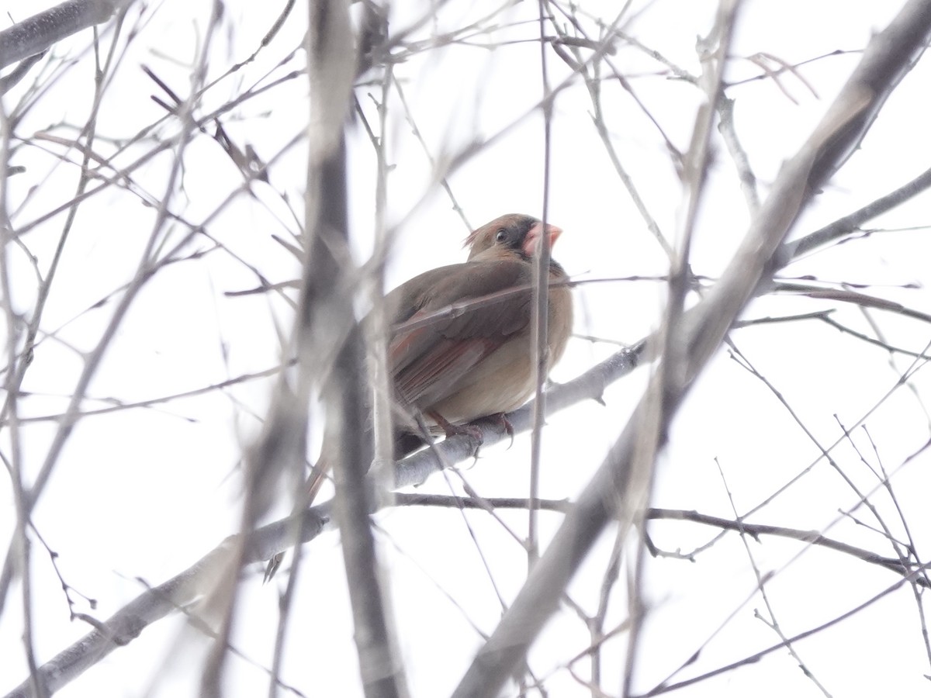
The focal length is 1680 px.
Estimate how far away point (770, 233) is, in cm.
38.0
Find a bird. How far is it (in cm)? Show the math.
Location: (466, 339)
Opposite edges: (268, 578), (555, 227)
Size in the image = sqrt((555 - 268)^2 + (578 - 227)^2) = 453 px
Real size: about 19.0 cm
Depth = focal length * real size / size in the image = 1680 * 19.0 / 453 = 70.5 cm
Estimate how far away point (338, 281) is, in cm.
35.3
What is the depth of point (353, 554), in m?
0.365
